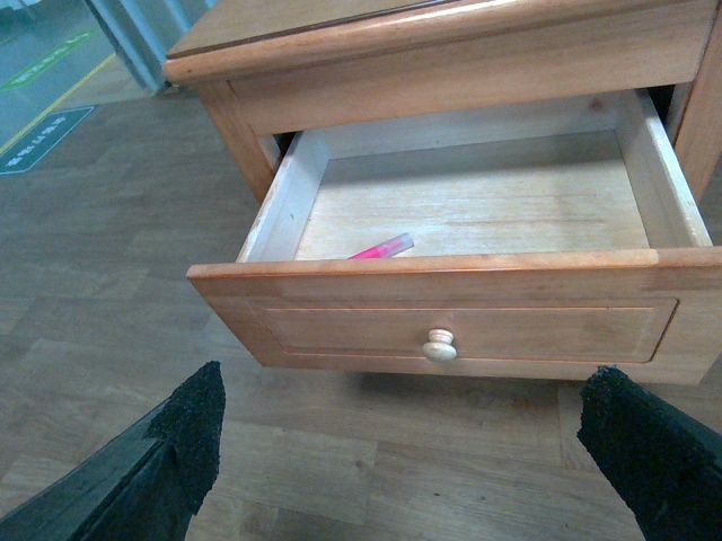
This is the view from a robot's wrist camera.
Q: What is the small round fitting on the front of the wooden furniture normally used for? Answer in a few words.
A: Pulling and pushing the compartment
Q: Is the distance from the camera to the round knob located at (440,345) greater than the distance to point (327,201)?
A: no
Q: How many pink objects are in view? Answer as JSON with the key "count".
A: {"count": 1}
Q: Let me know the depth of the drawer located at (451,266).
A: 27.0 cm
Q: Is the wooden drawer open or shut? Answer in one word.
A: Open
